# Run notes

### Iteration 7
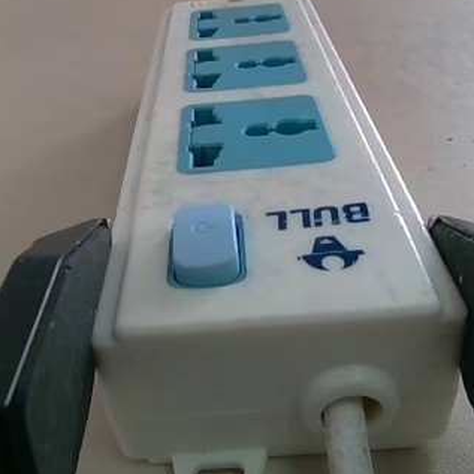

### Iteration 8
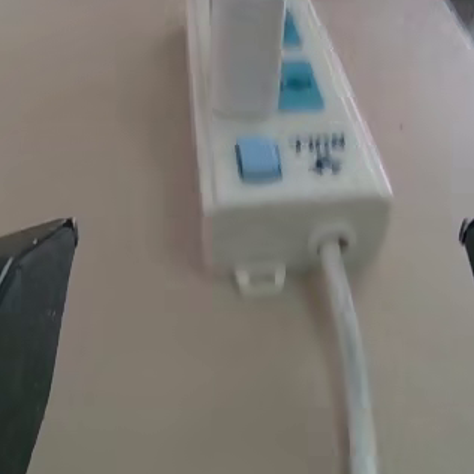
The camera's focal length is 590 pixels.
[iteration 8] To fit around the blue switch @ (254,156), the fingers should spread 1.3 centimetres.
